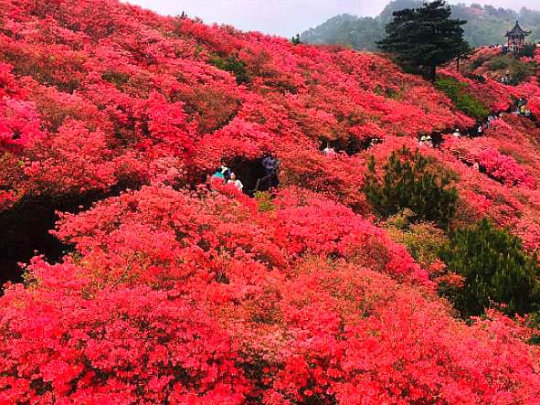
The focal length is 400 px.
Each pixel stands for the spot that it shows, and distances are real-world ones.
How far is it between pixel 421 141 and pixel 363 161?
6.88 m

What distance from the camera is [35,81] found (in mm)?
13573

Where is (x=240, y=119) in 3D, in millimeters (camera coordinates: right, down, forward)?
(-1146, -3335, 16292)

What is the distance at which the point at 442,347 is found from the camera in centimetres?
684

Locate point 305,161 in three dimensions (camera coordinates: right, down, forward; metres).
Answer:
(1.31, -1.49, 14.57)

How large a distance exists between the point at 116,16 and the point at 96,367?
20.1m

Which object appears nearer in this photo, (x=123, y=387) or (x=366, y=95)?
(x=123, y=387)

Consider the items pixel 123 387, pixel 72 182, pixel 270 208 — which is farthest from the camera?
pixel 270 208

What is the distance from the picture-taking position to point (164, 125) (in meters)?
14.1

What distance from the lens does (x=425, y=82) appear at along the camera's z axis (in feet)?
110

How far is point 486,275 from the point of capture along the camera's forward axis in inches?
426

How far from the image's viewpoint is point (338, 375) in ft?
20.5

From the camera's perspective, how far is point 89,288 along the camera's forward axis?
7.23m

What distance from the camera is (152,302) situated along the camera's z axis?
21.8 ft

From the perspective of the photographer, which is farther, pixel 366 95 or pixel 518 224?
pixel 366 95

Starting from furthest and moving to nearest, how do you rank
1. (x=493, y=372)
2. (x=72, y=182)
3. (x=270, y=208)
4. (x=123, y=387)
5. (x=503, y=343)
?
(x=270, y=208) → (x=72, y=182) → (x=503, y=343) → (x=493, y=372) → (x=123, y=387)

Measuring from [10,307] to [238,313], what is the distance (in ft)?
11.8

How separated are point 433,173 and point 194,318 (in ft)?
44.9

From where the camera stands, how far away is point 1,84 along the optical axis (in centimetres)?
1288

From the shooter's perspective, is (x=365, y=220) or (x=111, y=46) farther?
(x=111, y=46)

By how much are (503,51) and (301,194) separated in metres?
60.7

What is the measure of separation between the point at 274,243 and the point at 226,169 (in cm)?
380

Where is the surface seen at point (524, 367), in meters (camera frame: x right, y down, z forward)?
(4.82, 3.13, 7.24)
